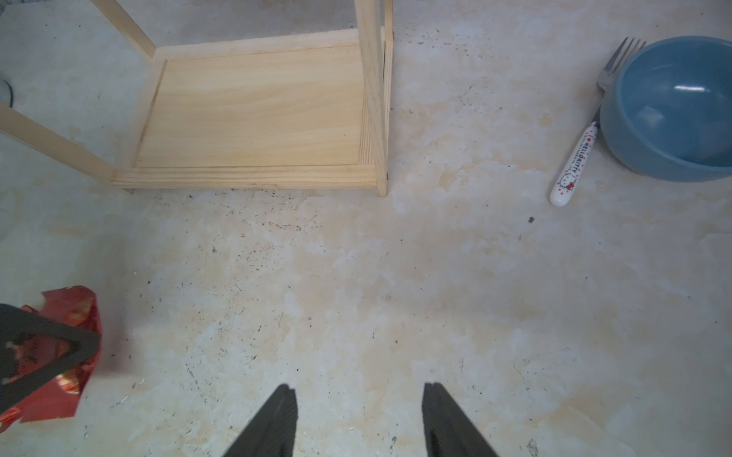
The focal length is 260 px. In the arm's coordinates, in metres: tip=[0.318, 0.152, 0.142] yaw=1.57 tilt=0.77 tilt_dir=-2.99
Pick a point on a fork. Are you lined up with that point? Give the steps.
Fork: at (572, 162)
Spot straight below the gripper: (384, 354)
Error right in the image: about 0.173 m
Error up in the image: about 0.155 m
Image right, in the arm's axes = (cos(yaw), sin(yaw)) = (cos(1.57), sin(1.57)) = (0.001, 1.000)
Image up, in the arm's axes = (-sin(yaw), cos(yaw)) = (-1.000, 0.001)
Move = error right * image right + error up * image up = 0.173 * (0.001, 1.000) + 0.155 * (-1.000, 0.001) = (-0.155, 0.173) m
Target = tip + move = (0.318, 0.152) + (-0.155, 0.173) = (0.163, 0.325) m
Distance to move = sqrt((-0.155)^2 + 0.173^2) = 0.232 m
Lined up (within 0.02 m)? 0.232 >= 0.02, so no
